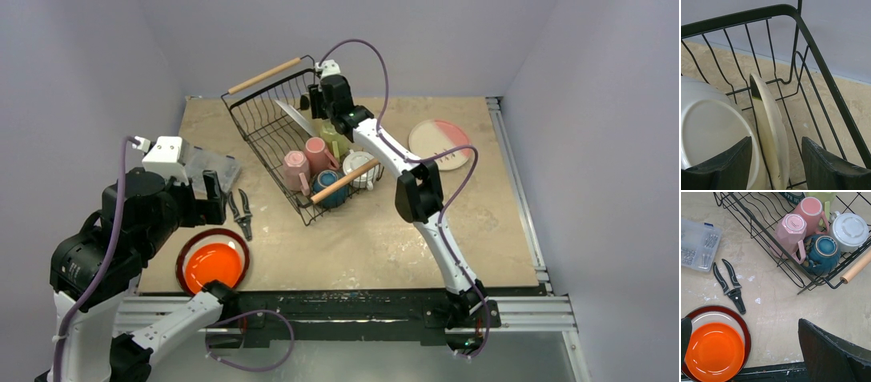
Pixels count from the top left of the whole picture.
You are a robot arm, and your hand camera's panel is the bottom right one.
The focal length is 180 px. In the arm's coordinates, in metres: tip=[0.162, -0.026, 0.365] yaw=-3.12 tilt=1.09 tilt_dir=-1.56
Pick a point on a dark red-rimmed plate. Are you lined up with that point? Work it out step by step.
Dark red-rimmed plate: pixel (746, 330)
Spot straight below the gripper: (745, 332)
Offset right in the picture ≈ 0.002 m
Offset up in the picture ≈ 0.005 m
Picture right, in the arm's axes = (cos(yaw), sin(yaw)) = (cos(-3.12), sin(-3.12)) = (-1.000, -0.022)
Picture up, in the arm's axes = (-sin(yaw), cos(yaw)) = (0.022, -1.000)
Move = offset right · picture right + offset up · picture up = 0.002 · (-1.000, -0.022) + 0.005 · (0.022, -1.000) = (-0.002, -0.005) m
Target = tip + move = (0.162, -0.026) + (-0.002, -0.005) = (0.160, -0.031) m
Length of the move = √((-0.002)² + (-0.005)²) = 0.005 m
Lined up (within 0.02 m)? 0.005 < 0.02, so yes
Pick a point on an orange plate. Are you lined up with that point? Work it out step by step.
Orange plate: pixel (714, 353)
Spot straight below the gripper: (745, 332)
Offset right in the picture ≈ -0.080 m
Offset up in the picture ≈ -0.054 m
Picture right, in the arm's axes = (cos(yaw), sin(yaw)) = (cos(-3.12), sin(-3.12)) = (-1.000, -0.022)
Picture up, in the arm's axes = (-sin(yaw), cos(yaw)) = (0.022, -1.000)
Move = offset right · picture right + offset up · picture up = -0.080 · (-1.000, -0.022) + (-0.054) · (0.022, -1.000) = (0.079, 0.056) m
Target = tip + move = (0.162, -0.026) + (0.079, 0.056) = (0.241, 0.030) m
Length of the move = √(0.079² + 0.056²) = 0.097 m
Lined up (within 0.02 m)? 0.097 ≥ 0.02, so no
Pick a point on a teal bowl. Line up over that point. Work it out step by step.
Teal bowl: pixel (823, 250)
Spot straight below the gripper: (745, 332)
Offset right in the picture ≈ 0.202 m
Offset up in the picture ≈ 0.210 m
Picture right, in the arm's axes = (cos(yaw), sin(yaw)) = (cos(-3.12), sin(-3.12)) = (-1.000, -0.022)
Picture up, in the arm's axes = (-sin(yaw), cos(yaw)) = (0.022, -1.000)
Move = offset right · picture right + offset up · picture up = 0.202 · (-1.000, -0.022) + 0.210 · (0.022, -1.000) = (-0.197, -0.214) m
Target = tip + move = (0.162, -0.026) + (-0.197, -0.214) = (-0.035, -0.240) m
Length of the move = √((-0.197)² + (-0.214)²) = 0.291 m
Lined up before moving (within 0.02 m)? 0.291 ≥ 0.02, so no
